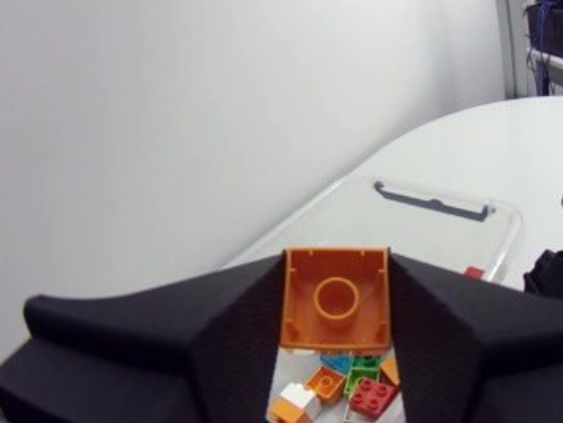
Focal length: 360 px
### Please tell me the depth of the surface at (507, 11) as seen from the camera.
Roughly 26.6 in.

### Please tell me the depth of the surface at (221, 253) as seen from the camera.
Roughly 23.8 in.

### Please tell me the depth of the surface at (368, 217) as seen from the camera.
Roughly 14.3 in.

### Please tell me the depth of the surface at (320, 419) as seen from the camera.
Roughly 12.7 in.

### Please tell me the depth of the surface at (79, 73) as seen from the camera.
Roughly 15.5 in.

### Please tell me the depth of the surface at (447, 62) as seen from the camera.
Roughly 36.2 in.

